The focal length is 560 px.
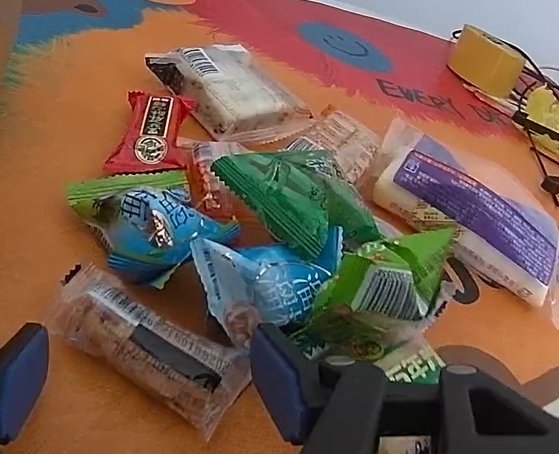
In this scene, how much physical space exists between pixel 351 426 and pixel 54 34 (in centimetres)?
30.8

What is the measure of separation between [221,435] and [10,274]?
0.292 ft

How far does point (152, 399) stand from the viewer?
0.163 metres

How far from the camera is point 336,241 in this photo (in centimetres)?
19.7

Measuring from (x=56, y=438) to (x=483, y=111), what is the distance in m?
0.479

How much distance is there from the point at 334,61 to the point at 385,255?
0.304 m

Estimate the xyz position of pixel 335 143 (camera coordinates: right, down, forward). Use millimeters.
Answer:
(28, -41, 275)

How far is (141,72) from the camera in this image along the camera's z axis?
1.013ft

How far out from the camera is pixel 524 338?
266mm

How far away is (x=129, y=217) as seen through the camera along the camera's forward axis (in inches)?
7.26

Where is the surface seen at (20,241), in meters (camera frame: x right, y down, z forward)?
(-0.093, 0.006, 0.185)

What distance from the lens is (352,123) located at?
0.998 feet

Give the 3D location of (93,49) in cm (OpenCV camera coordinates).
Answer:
(-10.9, -10.8, 31.1)

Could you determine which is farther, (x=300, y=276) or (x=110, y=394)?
(x=300, y=276)

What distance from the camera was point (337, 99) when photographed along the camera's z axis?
1.256ft

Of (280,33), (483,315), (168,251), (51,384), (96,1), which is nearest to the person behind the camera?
(51,384)

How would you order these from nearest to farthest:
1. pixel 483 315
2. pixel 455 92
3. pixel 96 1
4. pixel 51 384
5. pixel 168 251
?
pixel 51 384, pixel 168 251, pixel 483 315, pixel 96 1, pixel 455 92

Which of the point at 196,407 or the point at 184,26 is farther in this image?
the point at 184,26

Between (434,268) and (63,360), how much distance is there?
12.4 centimetres

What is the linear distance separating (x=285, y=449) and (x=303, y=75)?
285 mm

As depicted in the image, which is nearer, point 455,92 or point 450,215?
point 450,215

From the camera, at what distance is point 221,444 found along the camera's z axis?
161 millimetres

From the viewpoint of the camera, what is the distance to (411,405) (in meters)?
0.099
